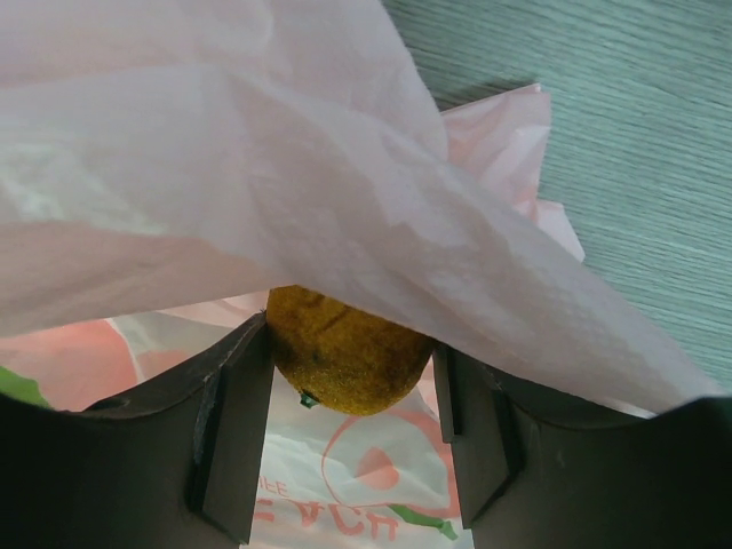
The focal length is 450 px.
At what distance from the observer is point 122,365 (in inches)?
7.66

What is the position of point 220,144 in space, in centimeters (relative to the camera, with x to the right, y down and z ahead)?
(-4.8, -4.2, 14.6)

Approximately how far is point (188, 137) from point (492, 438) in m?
0.13

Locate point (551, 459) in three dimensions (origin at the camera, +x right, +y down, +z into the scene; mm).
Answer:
(25, 25, 61)

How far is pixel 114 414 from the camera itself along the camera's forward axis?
0.209ft

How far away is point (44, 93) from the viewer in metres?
0.14

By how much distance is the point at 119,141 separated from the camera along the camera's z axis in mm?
146

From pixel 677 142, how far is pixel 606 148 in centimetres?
2.6

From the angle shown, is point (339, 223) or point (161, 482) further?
point (339, 223)

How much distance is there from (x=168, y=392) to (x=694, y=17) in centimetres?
18.7

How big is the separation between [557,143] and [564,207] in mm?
27

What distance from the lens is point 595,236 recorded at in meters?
0.19

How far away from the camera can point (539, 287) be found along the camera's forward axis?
0.13 metres

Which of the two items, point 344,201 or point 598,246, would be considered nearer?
point 344,201

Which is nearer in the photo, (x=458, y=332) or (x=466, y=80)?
(x=458, y=332)

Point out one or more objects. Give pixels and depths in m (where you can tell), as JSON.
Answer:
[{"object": "orange fruit", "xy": [344, 349], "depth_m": 0.121}, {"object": "raised bag film", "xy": [287, 150]}]

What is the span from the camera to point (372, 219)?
0.14 metres

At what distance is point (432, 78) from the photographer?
155 mm
